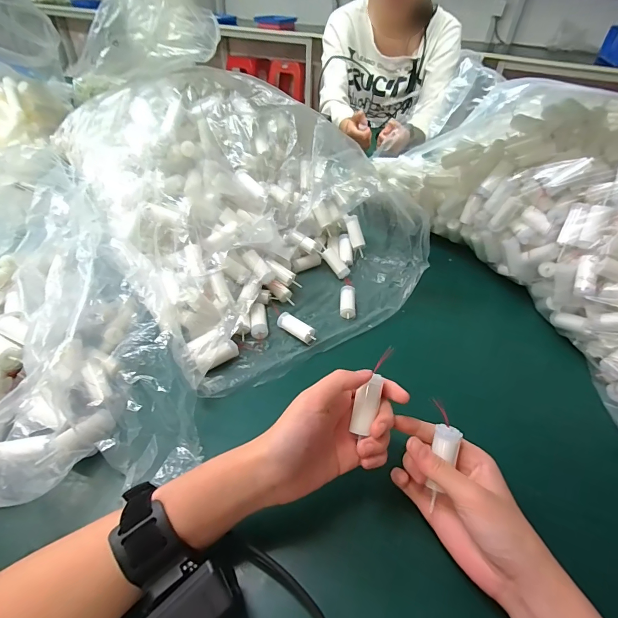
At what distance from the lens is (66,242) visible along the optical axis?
16.04 inches

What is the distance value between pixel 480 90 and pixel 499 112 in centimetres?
6.9

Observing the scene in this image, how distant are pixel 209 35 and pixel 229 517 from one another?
106.1 centimetres

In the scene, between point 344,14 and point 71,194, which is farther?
point 344,14

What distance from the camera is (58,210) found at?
1.370ft

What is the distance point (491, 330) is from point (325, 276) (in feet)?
0.816

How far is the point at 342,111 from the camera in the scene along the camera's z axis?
3.419 feet

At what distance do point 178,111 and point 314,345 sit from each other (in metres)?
0.356

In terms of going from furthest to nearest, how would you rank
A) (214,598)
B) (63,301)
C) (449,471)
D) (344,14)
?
(344,14) > (63,301) > (449,471) > (214,598)

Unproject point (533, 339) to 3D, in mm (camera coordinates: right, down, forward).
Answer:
(296, 40, 483)

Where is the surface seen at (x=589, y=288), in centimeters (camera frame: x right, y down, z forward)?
(31.6, -2.3, 41.3)

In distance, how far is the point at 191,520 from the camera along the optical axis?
0.812 ft

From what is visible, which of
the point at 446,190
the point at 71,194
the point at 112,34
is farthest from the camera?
the point at 112,34

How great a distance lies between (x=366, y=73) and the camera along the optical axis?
3.701 ft

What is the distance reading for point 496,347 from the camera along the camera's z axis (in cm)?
49.3

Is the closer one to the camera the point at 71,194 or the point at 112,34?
the point at 71,194

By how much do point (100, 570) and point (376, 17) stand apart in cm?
132.0

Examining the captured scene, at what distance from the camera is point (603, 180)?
1.361 feet

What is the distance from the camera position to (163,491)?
0.257 meters

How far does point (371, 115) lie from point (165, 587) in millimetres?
1301

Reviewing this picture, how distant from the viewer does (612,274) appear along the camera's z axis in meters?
0.396

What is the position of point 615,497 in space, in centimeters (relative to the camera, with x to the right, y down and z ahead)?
(29.4, 18.0, 35.1)

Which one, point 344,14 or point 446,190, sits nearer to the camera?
point 446,190
